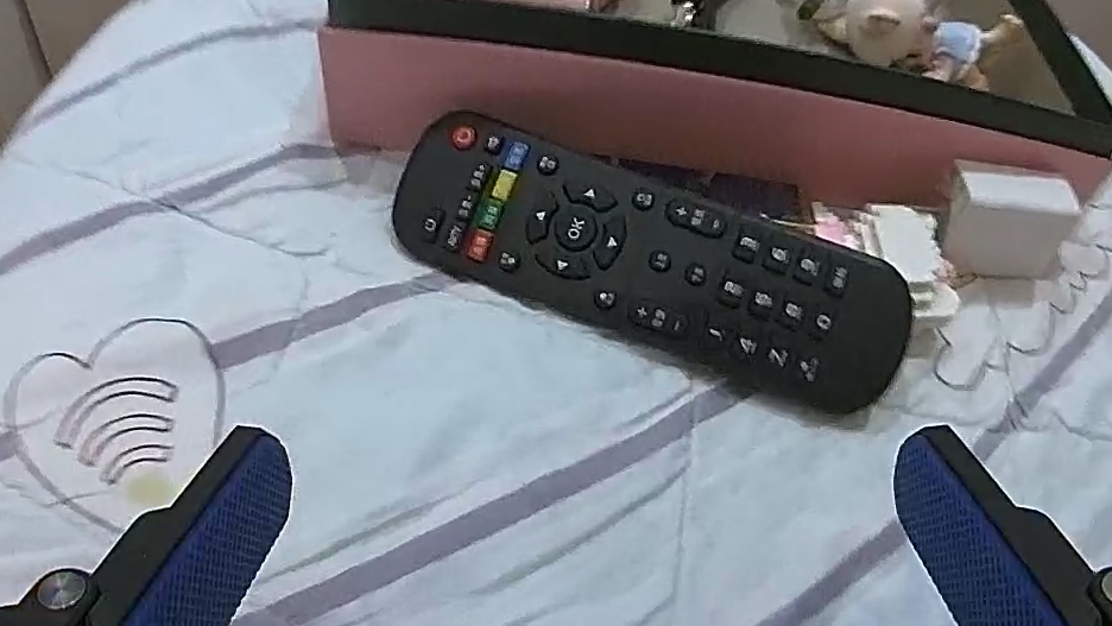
- Looking at this picture, how long is the black remote control located at (797, 317)?
- 15.1 cm
- What's the actual width across the black remote control located at (797, 317)?
- 4.2 cm
- Between the small white box located at (1009, 220) and the black remote control located at (797, 317), what's the distance?
- 9.1 cm
